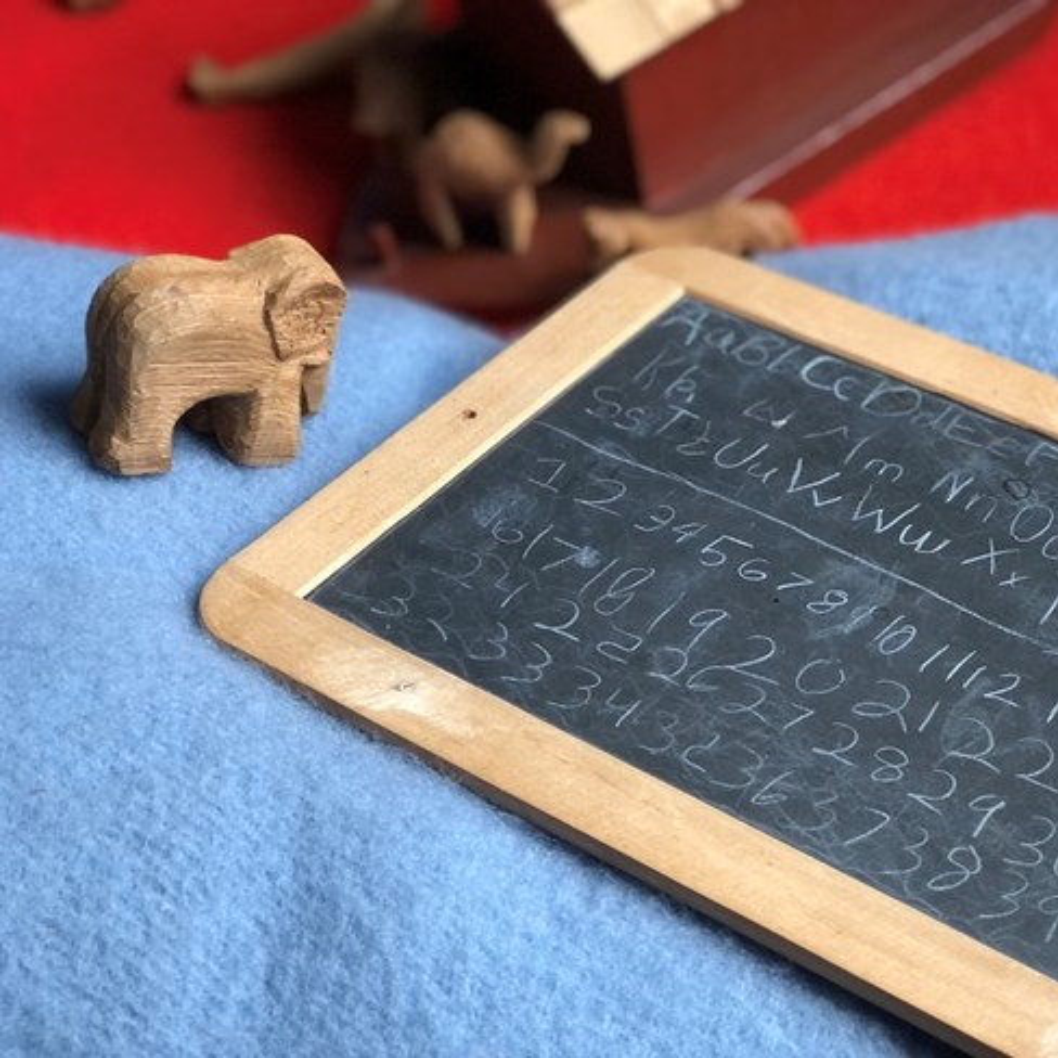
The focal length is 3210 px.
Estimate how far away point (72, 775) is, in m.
0.622
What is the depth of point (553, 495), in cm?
68.4
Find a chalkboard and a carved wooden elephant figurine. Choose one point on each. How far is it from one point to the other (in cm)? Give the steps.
Chalkboard: at (883, 636), depth ≈ 64.9 cm
Carved wooden elephant figurine: at (209, 354), depth ≈ 67.2 cm
Gap across the image ≈ 15.2 cm
Depth gap = 67.2 - 64.9 = 2.3 cm
Distance = sqrt(gap across the image^2 + depth gap^2) = sqrt(15.2^2 + 2.3^2) = 15.4 cm
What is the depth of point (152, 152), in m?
0.918
